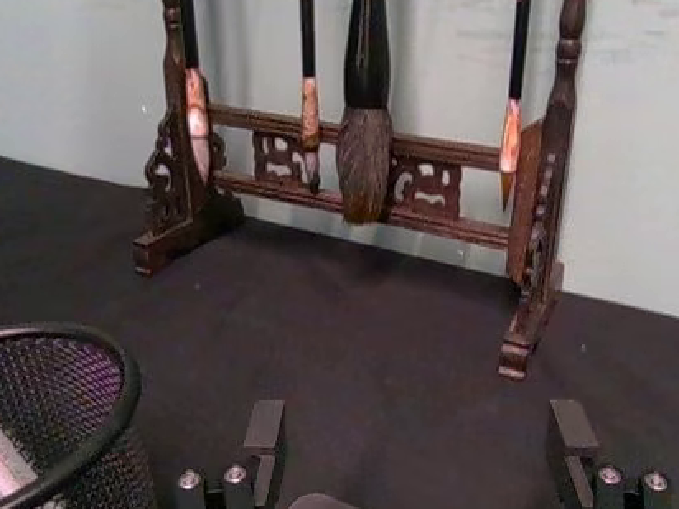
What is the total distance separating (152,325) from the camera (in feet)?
1.28

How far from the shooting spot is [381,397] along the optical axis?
325 millimetres

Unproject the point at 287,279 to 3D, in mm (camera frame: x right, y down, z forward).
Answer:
(-33, 16, 433)

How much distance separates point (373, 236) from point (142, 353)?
18.2cm

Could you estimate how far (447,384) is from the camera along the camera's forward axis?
331 mm

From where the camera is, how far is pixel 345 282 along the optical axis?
0.43 m

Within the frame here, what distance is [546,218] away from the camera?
32.3 centimetres

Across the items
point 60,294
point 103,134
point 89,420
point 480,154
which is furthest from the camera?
point 103,134

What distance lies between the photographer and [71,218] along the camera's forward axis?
0.53m

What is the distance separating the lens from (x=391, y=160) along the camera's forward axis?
1.222ft

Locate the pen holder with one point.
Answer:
(106, 376)

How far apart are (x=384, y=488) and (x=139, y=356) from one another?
16.2 centimetres

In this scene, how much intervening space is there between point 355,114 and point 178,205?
0.564 feet

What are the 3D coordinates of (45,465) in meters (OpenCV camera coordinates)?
(-0.099, 0.071, 0.232)

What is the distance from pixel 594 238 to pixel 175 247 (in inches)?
10.94

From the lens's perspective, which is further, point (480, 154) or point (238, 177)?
point (238, 177)

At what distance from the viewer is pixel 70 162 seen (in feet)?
2.06

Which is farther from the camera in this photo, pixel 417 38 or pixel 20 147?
pixel 20 147
